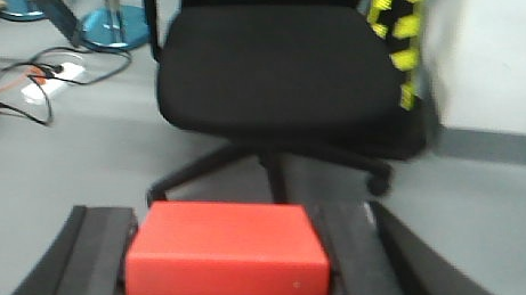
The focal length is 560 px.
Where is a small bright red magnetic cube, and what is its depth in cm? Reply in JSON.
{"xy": [227, 278], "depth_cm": 9.3}
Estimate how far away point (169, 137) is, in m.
1.642
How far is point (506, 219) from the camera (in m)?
1.355
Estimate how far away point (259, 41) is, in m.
1.220
